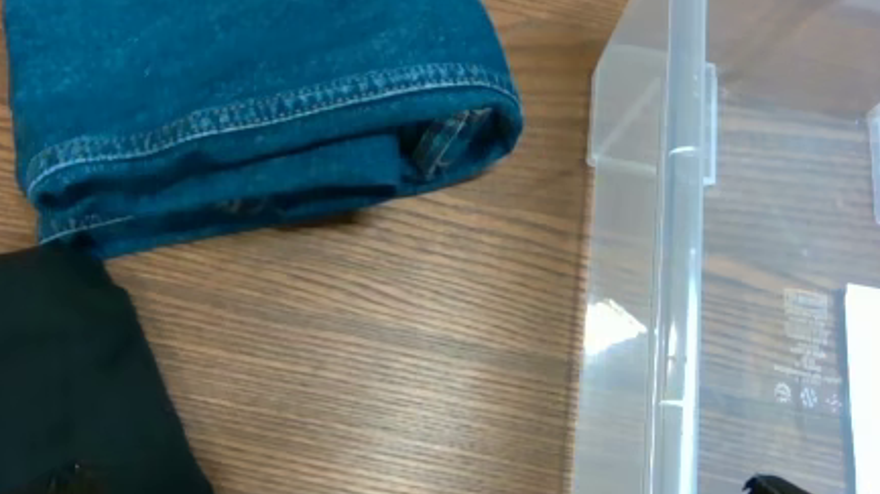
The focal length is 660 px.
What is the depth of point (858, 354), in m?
0.34
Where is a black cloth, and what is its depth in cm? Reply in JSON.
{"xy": [13, 375], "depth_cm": 25.5}
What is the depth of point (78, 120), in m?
0.25
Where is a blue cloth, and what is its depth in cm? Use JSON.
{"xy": [261, 80], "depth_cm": 26.4}
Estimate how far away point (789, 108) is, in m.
0.38
